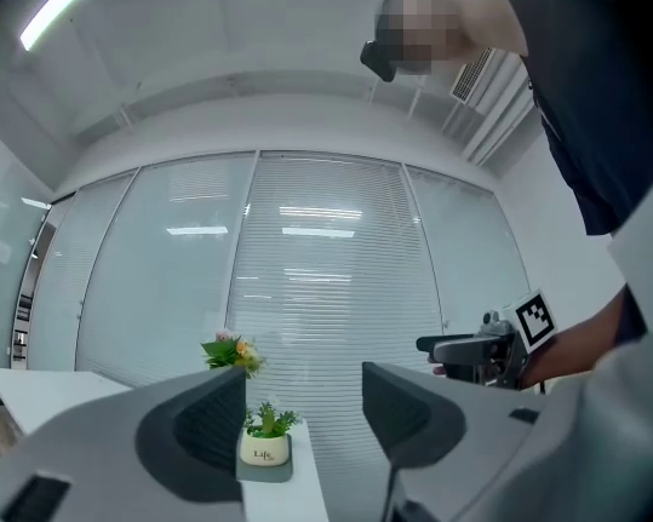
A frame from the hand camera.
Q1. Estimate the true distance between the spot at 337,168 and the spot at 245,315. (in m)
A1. 1.068

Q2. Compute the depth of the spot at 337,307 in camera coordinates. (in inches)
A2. 31.5

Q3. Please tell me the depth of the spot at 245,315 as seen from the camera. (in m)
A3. 0.724

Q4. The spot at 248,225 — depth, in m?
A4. 0.909

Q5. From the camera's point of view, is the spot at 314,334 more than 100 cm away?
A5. no

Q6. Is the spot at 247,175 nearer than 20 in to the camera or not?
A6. no

